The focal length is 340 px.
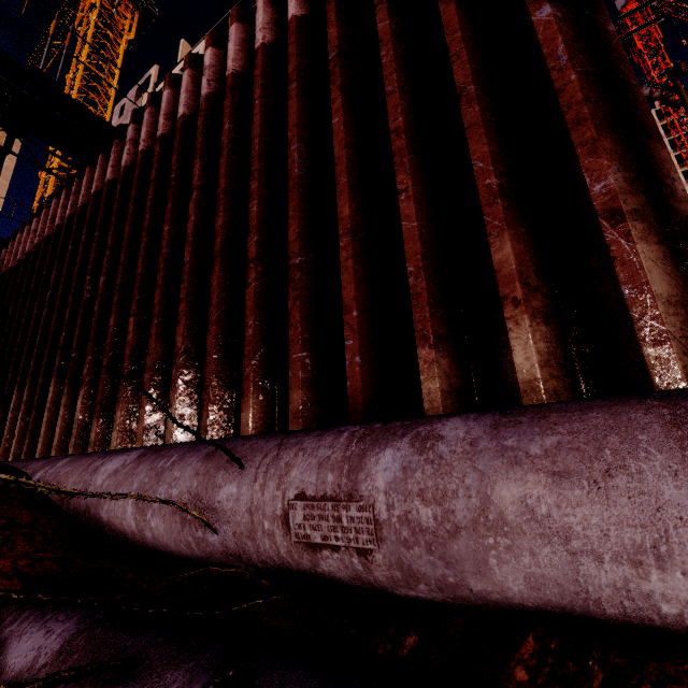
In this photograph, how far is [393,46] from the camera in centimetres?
278

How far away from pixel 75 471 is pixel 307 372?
1.89 m

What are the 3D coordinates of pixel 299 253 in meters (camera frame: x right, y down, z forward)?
(-0.36, -0.74, 2.81)

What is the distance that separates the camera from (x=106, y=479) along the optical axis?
7.36 ft

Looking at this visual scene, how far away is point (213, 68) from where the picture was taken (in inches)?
182

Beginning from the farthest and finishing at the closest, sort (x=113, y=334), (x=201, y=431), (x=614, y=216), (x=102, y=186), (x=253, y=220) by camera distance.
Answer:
(x=102, y=186)
(x=113, y=334)
(x=253, y=220)
(x=201, y=431)
(x=614, y=216)

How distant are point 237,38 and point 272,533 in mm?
5665

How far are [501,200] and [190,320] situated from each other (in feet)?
9.70

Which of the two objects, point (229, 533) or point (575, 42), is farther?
point (575, 42)

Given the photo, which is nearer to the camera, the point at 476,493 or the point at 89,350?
the point at 476,493

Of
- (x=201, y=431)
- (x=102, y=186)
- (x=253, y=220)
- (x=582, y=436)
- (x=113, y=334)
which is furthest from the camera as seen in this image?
(x=102, y=186)

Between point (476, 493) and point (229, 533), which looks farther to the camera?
point (229, 533)

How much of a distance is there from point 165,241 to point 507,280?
12.7 ft

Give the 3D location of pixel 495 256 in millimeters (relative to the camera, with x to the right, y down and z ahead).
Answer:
(847, -491, 1929)

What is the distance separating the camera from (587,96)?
1.89m

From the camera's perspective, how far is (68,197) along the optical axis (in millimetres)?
6918

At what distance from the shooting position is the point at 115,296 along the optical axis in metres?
4.48

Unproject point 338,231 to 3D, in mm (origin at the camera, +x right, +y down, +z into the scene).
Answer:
(-45, -860, 2633)

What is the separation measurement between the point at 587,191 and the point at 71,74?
4118cm

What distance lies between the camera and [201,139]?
13.9 ft

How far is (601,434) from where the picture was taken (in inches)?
38.7

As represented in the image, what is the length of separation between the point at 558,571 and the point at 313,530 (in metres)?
0.81

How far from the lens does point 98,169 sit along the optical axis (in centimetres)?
611
